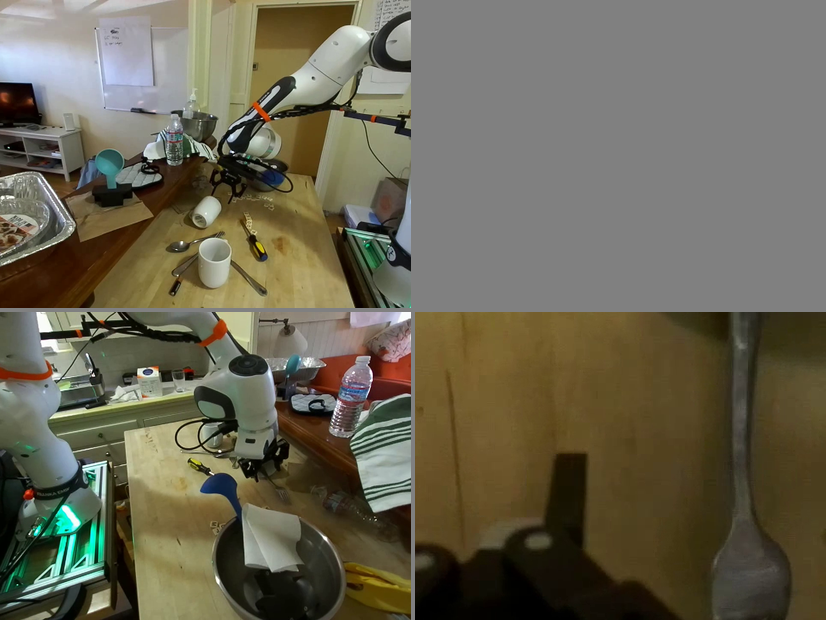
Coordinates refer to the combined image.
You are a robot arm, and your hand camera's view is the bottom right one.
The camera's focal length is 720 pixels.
Find out if the fork at pixel <743, 433> is farther than 10 centimeters from the camera Yes.
Is the point at <653, 536> or the point at <559, 536> the nearer one? The point at <559, 536>.
How far off is the point at <553, 552> from whoever took this picture? 11.9 centimeters.
What's the z-distance of the point at <706, 549> from the camera? 22.8 centimeters.
Range to the point at <706, 511>? 22.5 centimeters.
